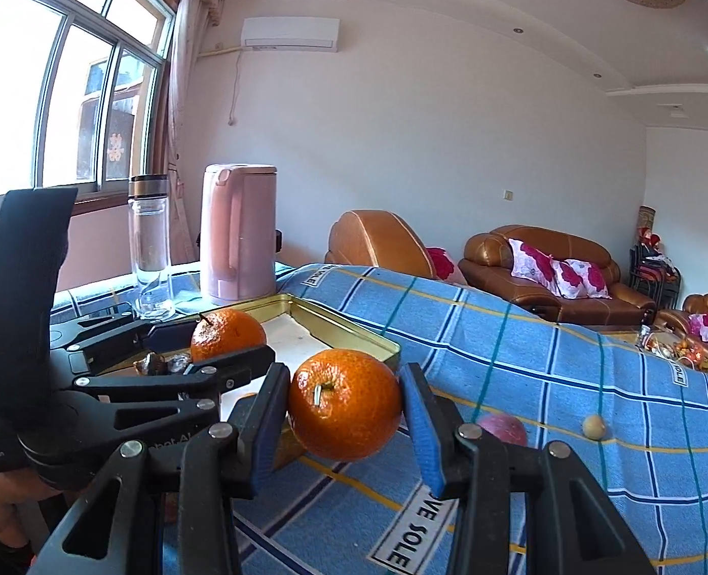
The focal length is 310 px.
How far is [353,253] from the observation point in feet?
5.205

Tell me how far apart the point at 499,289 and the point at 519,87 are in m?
2.087

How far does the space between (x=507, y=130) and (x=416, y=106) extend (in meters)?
0.923

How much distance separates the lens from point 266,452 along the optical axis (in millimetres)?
79

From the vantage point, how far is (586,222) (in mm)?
2757

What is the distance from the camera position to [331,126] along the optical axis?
2.286 m

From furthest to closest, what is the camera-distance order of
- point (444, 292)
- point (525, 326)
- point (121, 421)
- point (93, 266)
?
point (93, 266)
point (444, 292)
point (525, 326)
point (121, 421)

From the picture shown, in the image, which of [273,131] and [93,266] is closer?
[93,266]

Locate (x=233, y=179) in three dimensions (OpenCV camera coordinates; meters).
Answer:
(-0.163, -0.149, 0.385)

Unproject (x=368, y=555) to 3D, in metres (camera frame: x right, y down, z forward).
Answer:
(0.011, 0.167, 0.140)

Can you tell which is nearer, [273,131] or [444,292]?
[444,292]

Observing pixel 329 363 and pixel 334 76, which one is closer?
pixel 329 363

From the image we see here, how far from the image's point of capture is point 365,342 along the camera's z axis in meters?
0.346

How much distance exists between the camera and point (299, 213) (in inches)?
97.83

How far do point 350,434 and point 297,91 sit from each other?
266.6 centimetres

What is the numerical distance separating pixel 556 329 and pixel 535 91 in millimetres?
3230

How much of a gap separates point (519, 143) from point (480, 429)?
10.485 ft

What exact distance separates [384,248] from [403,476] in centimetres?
120.7

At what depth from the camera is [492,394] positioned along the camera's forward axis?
0.313 meters

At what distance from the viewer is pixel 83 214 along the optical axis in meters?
1.071

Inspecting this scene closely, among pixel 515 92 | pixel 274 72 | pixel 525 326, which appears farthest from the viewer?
pixel 515 92

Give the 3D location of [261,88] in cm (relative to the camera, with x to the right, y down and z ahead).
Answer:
(-74.4, -164.0, 209.4)

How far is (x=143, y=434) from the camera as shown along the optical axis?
0.079 meters
